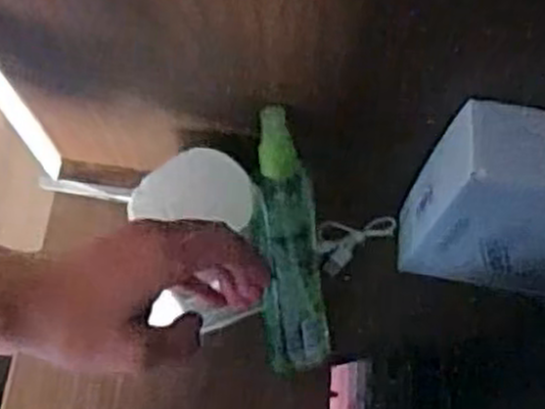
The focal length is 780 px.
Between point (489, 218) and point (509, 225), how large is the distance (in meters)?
0.014

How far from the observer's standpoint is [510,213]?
491 mm

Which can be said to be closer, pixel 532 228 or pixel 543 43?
pixel 543 43

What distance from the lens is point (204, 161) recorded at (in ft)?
1.739

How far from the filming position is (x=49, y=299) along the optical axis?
0.403 m

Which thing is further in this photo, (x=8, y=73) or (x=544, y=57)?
(x=8, y=73)

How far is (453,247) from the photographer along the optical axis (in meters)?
0.560

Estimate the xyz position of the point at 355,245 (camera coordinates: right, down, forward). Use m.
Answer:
(0.069, 0.033, 0.635)

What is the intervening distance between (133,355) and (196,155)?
16.4 centimetres

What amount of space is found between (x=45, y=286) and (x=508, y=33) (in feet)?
0.873

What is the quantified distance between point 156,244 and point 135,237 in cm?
1.1

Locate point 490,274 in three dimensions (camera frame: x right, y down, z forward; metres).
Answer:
(0.166, 0.053, 0.578)

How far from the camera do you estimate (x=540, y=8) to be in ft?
1.222

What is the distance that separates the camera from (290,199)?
513 millimetres

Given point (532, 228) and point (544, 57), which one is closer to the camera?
point (544, 57)

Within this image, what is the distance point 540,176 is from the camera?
0.450 m

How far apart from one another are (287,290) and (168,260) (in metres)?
0.139

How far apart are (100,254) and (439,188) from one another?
0.738ft

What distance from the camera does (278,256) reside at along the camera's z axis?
1.726 feet

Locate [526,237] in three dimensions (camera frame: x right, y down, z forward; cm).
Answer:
(17.0, 2.2, 50.4)

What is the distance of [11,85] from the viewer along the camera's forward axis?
537 mm
